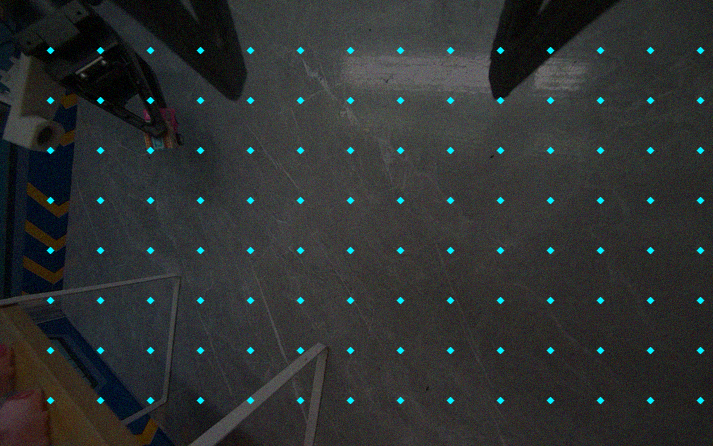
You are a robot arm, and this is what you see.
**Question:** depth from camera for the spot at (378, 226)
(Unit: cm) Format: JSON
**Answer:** {"result_cm": 24.6}

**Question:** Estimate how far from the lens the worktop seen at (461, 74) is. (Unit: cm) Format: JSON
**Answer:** {"result_cm": 21.2}

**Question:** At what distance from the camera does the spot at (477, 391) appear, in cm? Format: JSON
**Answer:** {"result_cm": 20.9}

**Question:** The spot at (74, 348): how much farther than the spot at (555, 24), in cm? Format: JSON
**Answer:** {"result_cm": 51.0}

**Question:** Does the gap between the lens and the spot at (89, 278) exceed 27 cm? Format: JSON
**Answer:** {"result": true}

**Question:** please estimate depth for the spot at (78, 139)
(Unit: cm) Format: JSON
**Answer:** {"result_cm": 55.9}

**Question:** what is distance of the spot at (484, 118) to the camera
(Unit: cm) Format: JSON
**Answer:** {"result_cm": 20.5}

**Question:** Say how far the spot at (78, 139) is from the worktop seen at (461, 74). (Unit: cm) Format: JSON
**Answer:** {"result_cm": 80.6}

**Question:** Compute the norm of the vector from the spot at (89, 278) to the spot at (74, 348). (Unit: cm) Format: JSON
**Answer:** {"result_cm": 17.2}

